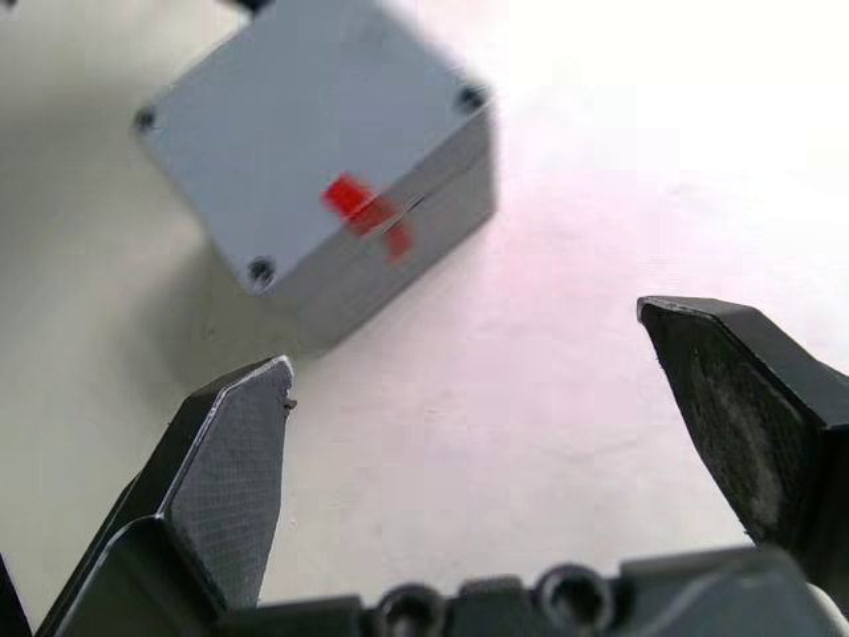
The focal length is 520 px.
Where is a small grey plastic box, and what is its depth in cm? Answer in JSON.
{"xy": [325, 92], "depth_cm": 12.6}
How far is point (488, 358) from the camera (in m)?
0.163
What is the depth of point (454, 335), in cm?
16.6
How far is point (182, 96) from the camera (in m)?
0.135
